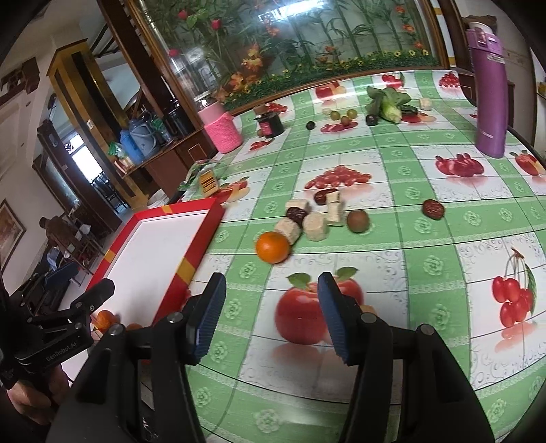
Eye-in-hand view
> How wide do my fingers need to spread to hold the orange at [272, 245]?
3.5 centimeters
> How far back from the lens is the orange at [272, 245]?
20.8 centimeters
